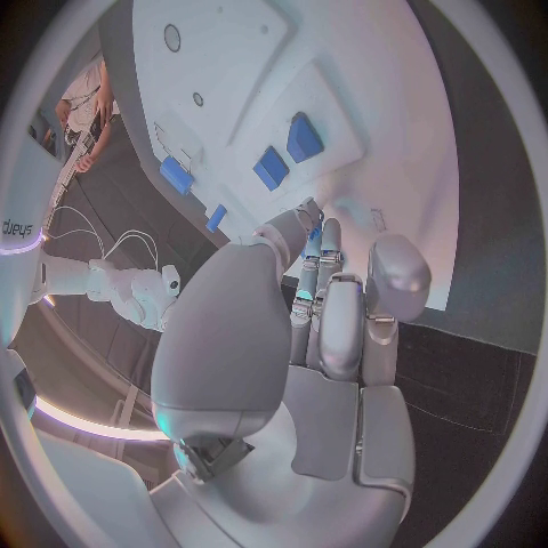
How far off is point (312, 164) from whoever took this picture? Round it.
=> About 4 in
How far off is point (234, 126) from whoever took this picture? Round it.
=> About 4 in
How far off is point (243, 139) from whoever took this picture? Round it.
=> About 5 in
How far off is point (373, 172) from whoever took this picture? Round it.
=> About 3 in
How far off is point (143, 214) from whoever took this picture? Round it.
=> About 40 in
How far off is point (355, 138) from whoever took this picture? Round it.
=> About 3 in
